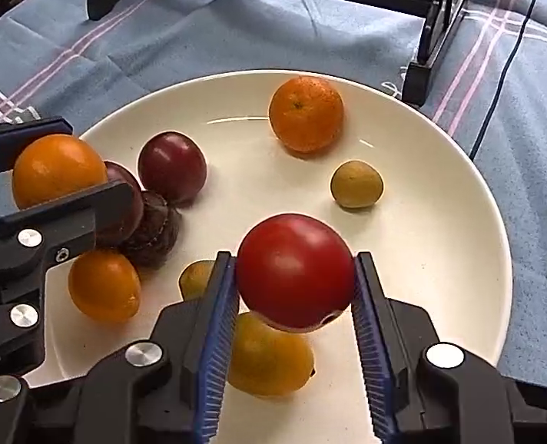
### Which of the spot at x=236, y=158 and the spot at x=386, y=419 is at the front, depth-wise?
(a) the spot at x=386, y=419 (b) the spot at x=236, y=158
a

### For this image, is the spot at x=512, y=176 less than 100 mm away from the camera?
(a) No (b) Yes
a

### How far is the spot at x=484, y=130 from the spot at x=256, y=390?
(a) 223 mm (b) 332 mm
a

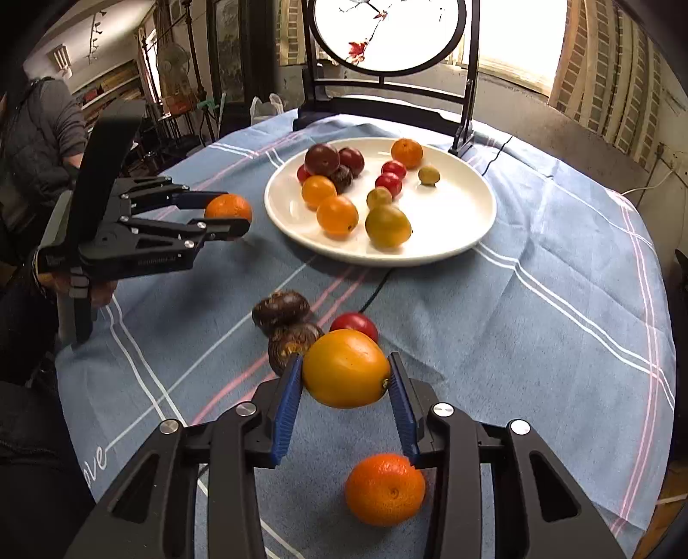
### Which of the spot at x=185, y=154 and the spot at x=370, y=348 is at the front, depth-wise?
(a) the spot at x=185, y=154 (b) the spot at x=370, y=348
b

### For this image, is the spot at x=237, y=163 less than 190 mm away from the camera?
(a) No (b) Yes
a

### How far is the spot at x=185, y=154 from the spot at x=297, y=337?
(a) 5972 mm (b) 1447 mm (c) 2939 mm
c

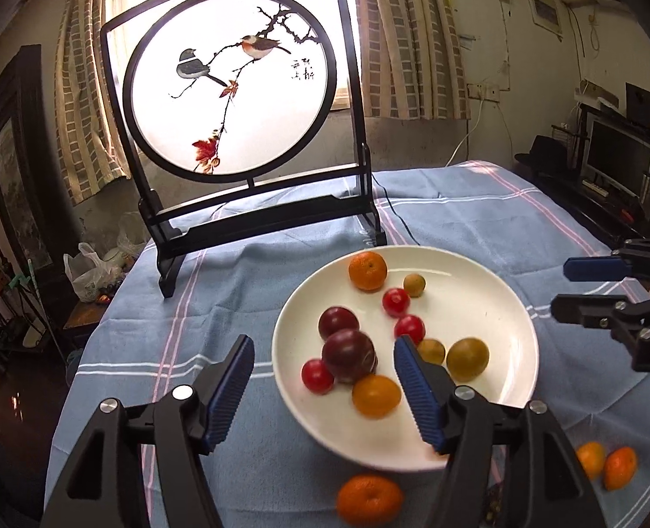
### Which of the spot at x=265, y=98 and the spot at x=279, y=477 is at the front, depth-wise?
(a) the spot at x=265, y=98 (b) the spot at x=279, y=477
b

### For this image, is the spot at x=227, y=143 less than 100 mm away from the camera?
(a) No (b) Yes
a

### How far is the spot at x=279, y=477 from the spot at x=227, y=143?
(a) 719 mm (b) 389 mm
b

